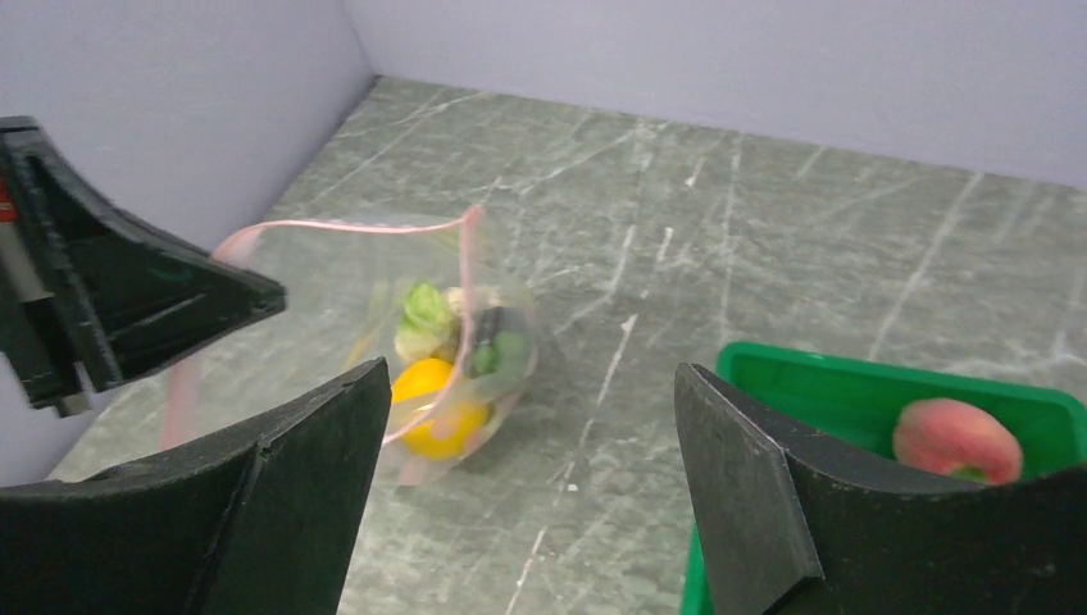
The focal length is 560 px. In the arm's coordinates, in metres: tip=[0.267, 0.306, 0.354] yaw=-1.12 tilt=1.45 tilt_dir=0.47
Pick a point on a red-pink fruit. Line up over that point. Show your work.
Red-pink fruit: pixel (953, 442)
Going straight down, the gripper lands at: (637, 565)
Gap right in the image: about 0.222 m
Gap up in the image: about 0.058 m
Image right, in the arm's axes = (cos(yaw), sin(yaw)) = (cos(-1.12), sin(-1.12)) = (0.436, -0.900)
Image up, in the arm's axes = (-sin(yaw), cos(yaw)) = (0.900, 0.436)
Move = gap right * image right + gap up * image up = 0.222 * (0.436, -0.900) + 0.058 * (0.900, 0.436) = (0.149, -0.175) m
Target = tip + move = (0.267, 0.306) + (0.149, -0.175) = (0.416, 0.131) m
Length of the move = sqrt(0.149^2 + (-0.175)^2) = 0.230 m
Lined up before the move (within 0.02 m)? 0.230 >= 0.02, so no
